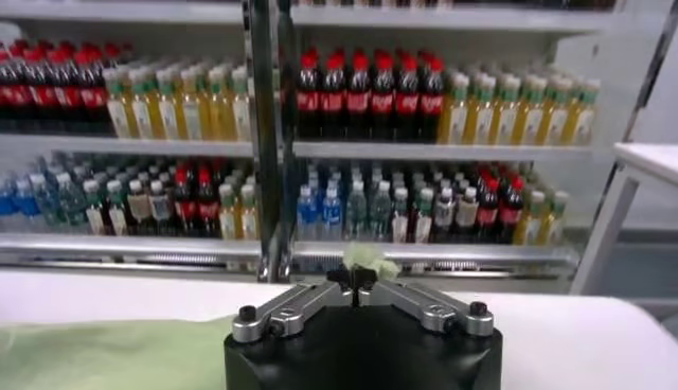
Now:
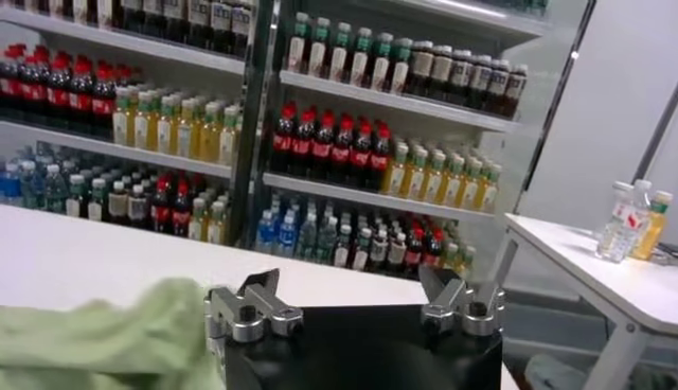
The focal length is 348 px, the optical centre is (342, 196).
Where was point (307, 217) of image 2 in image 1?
[353, 187]
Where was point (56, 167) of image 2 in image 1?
[67, 176]
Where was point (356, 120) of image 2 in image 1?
[394, 55]
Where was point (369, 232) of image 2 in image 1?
[430, 193]
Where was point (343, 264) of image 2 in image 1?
[404, 235]
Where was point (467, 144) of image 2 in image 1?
[538, 61]
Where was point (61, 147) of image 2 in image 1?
[71, 152]
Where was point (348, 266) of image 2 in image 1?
[409, 237]
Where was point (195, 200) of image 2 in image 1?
[221, 188]
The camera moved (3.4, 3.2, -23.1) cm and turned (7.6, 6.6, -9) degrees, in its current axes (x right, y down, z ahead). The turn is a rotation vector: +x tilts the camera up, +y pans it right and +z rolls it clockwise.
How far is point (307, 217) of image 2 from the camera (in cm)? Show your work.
Match in image 1: (353, 187)
Lens distortion: small
Corrected for the turn = (353, 187) rotated by (-7.6, -6.6, 9) degrees = (311, 232)
Shift in y = 232 - 217 = 15 px
Pixels from centre = 232 - 196 = 36 px
Depth = (focal length * move down - pixels from centre * move ahead) / shift = (348 * 3.2 - 36 * (-23.1)) / 15 = (1113.6 - (-831.6)) / 15 = 1945.2 / 15 = 129.7 cm
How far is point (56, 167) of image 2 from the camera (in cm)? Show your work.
Match in image 1: (67, 176)
Lens distortion: small
Corrected for the turn = (67, 176) rotated by (-7.6, -6.6, 9) degrees = (1, 172)
Shift in x = 1 - 56 = -55 px
Pixels from centre = 1 - 342 = -341 px
Depth = (focal length * move right - pixels from centre * move ahead) / shift = (348 * 3.4 - (-341) * (-23.1)) / (-55) = (1183.2 - 7877.1) / (-55) = -6693.9 / (-55) = 121.7 cm
